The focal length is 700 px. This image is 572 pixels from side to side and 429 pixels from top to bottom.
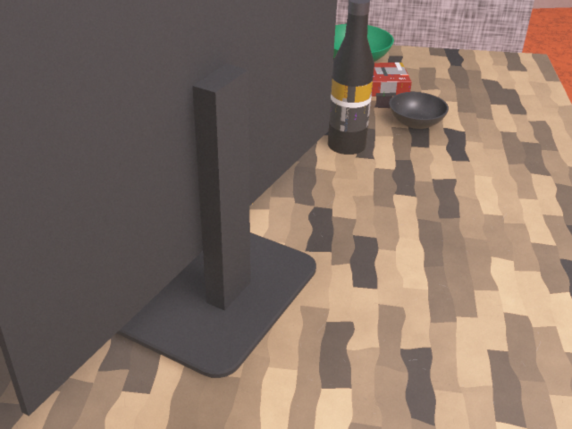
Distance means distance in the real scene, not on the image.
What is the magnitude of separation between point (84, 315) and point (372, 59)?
58.7cm

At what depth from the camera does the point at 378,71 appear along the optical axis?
124.6 cm

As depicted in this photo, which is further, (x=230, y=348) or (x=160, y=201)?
(x=230, y=348)

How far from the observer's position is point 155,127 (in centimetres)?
60.3

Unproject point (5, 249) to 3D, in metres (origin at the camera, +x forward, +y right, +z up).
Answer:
(0.491, -0.197, -0.025)

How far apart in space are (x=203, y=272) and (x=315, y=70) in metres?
0.281

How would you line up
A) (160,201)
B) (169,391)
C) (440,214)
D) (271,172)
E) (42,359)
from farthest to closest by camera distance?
1. (440,214)
2. (271,172)
3. (169,391)
4. (160,201)
5. (42,359)

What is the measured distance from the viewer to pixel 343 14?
1615 millimetres

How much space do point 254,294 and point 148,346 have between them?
0.134 meters

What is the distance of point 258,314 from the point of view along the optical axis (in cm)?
77.8

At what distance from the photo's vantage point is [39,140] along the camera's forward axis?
487 mm

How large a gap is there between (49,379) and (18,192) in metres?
0.182

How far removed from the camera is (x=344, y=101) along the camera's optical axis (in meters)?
1.019

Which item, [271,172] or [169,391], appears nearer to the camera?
[169,391]

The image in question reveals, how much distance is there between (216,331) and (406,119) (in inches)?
20.59

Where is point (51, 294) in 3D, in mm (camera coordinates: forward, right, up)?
(550, -185, -63)

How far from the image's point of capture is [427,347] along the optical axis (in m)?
0.758

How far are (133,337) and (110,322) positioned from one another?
11.8cm

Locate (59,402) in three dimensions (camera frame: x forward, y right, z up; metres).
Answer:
(0.688, -0.223, -0.186)

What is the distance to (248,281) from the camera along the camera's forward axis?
813 mm

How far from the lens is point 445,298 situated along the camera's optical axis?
820 millimetres

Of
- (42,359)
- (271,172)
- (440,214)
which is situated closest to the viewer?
(42,359)

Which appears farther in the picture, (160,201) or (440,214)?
(440,214)
